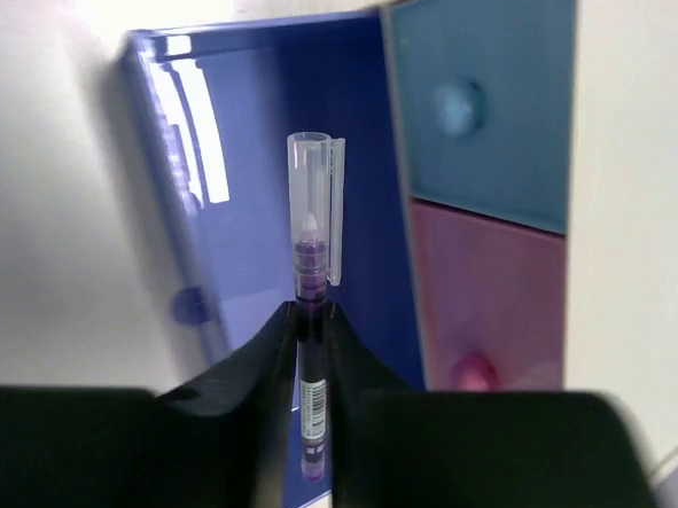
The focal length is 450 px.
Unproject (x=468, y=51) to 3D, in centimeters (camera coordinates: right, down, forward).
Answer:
(4.1, -6.4, 14.4)

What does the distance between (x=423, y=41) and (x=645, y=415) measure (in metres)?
0.181

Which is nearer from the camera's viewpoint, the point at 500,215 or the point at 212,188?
the point at 500,215

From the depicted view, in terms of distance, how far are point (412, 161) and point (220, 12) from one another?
0.121 metres

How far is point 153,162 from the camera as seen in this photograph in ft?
0.715

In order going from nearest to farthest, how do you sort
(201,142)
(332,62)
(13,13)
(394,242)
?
(13,13), (201,142), (332,62), (394,242)

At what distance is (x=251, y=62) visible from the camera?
0.748 ft

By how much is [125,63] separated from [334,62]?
0.106 metres

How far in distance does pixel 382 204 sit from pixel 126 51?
163 mm

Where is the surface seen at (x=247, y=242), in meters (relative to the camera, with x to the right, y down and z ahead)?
(-0.052, -0.006, 0.252)

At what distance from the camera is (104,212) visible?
213 millimetres

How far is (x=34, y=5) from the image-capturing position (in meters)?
0.181

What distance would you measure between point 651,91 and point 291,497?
23.2 cm

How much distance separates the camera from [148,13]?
0.201 meters

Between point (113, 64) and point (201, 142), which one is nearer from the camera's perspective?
point (113, 64)

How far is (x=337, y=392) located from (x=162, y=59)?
192mm

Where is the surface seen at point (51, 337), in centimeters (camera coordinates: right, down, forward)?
(-14.1, 4.1, 21.4)

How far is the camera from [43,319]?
210 mm

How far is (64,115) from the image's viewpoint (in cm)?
19.5

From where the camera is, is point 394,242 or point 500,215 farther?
point 394,242

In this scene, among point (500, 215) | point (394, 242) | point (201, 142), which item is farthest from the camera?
point (394, 242)

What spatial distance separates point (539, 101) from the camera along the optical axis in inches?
5.07

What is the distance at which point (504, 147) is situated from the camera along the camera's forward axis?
144 millimetres
